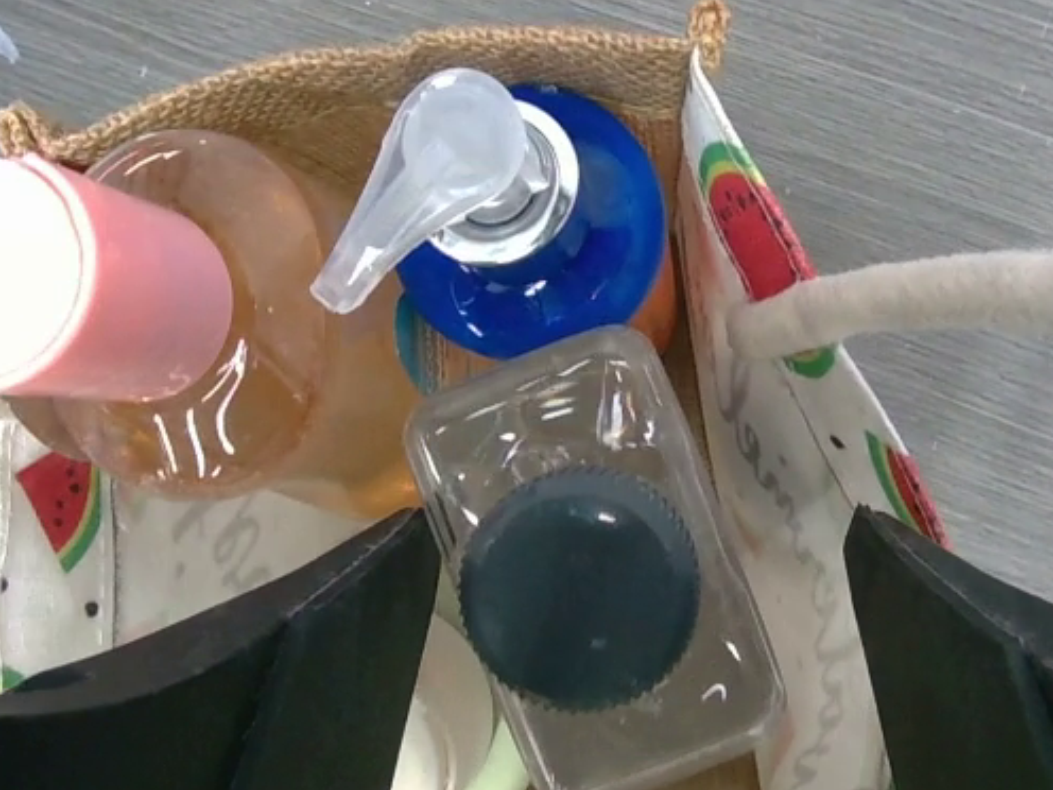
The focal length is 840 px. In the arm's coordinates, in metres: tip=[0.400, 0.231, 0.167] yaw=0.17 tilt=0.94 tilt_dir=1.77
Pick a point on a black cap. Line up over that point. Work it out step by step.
Black cap: pixel (576, 585)
Going straight down, the gripper lands at: (641, 525)
Offset right in the picture: about -0.008 m
Offset up in the picture: about -0.007 m
Picture right, in the arm's axes = (cos(yaw), sin(yaw)) = (cos(0.17), sin(0.17)) = (0.986, 0.169)
Picture up, in the arm's axes = (-sin(yaw), cos(yaw)) = (-0.169, 0.986)
Move = offset right * picture right + offset up * picture up = -0.008 * (0.986, 0.169) + (-0.007) * (-0.169, 0.986) = (-0.007, -0.008) m
Goal = tip + move = (0.400, 0.231) + (-0.007, -0.008) = (0.393, 0.223) m
Length of the move = sqrt((-0.007)^2 + (-0.008)^2) = 0.011 m
Lined up before moving (within 0.02 m)? 0.011 < 0.02, so yes
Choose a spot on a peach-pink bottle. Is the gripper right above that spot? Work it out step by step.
Peach-pink bottle: pixel (162, 342)
Going straight down, the gripper lands at: (641, 525)
Offset right in the picture: about -0.066 m
Offset up in the picture: about 0.028 m
Picture right, in the arm's axes = (cos(yaw), sin(yaw)) = (cos(0.17), sin(0.17)) = (0.986, 0.169)
Picture up, in the arm's axes = (-sin(yaw), cos(yaw)) = (-0.169, 0.986)
Move = offset right * picture right + offset up * picture up = -0.066 * (0.986, 0.169) + 0.028 * (-0.169, 0.986) = (-0.070, 0.016) m
Goal = tip + move = (0.400, 0.231) + (-0.070, 0.016) = (0.330, 0.247) m
Length of the move = sqrt((-0.070)^2 + 0.016^2) = 0.072 m
Lined up (within 0.02 m)? 0.072 >= 0.02, so no
